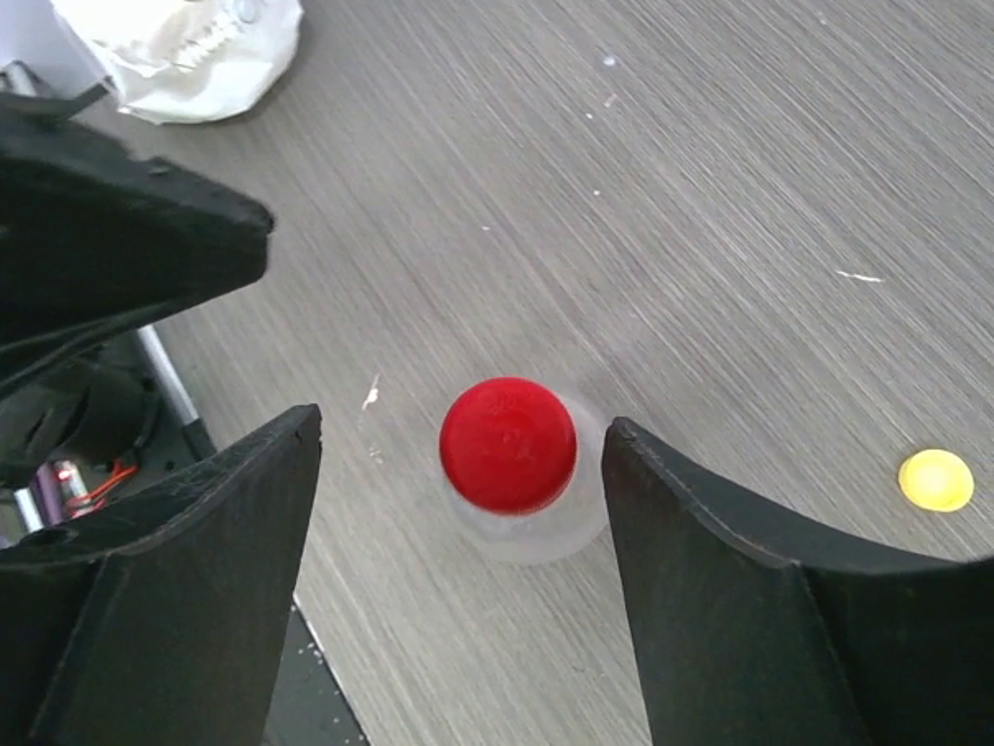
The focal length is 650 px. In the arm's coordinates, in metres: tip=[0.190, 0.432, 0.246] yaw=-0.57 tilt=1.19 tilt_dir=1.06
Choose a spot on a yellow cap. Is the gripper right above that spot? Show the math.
Yellow cap: at (937, 483)
Where the gripper would land: (457, 427)
Gap right in the picture ≈ 0.209 m
Gap up in the picture ≈ 0.006 m, ignoring height (the point only appears below the landing spot because of the viewpoint)
Picture right, in the arm's axes = (cos(yaw), sin(yaw)) = (cos(-0.57), sin(-0.57)) = (0.842, -0.540)
Picture up, in the arm's axes = (-sin(yaw), cos(yaw)) = (0.540, 0.842)
Move = gap right × picture right + gap up × picture up = 0.209 × (0.842, -0.540) + 0.006 × (0.540, 0.842) = (0.179, -0.108) m
New position = tip + move = (0.190, 0.432) + (0.179, -0.108) = (0.369, 0.324) m
Distance to move = √(0.179² + (-0.108)²) = 0.209 m
Lined up (within 0.02 m)? 0.209 ≥ 0.02, so no
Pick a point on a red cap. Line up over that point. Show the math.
Red cap: at (509, 437)
Where the gripper would land: (457, 427)
Gap right in the picture ≈ 0.012 m
Gap up in the picture ≈ -0.004 m
Picture right, in the arm's axes = (cos(yaw), sin(yaw)) = (cos(-0.57), sin(-0.57)) = (0.842, -0.540)
Picture up, in the arm's axes = (-sin(yaw), cos(yaw)) = (0.540, 0.842)
Move = gap right × picture right + gap up × picture up = 0.012 × (0.842, -0.540) + (-0.004) × (0.540, 0.842) = (0.008, -0.010) m
New position = tip + move = (0.190, 0.432) + (0.008, -0.010) = (0.198, 0.422) m
Distance to move = √(0.008² + (-0.010)²) = 0.013 m
Lined up already (within 0.02 m)? 0.013 < 0.02, so yes
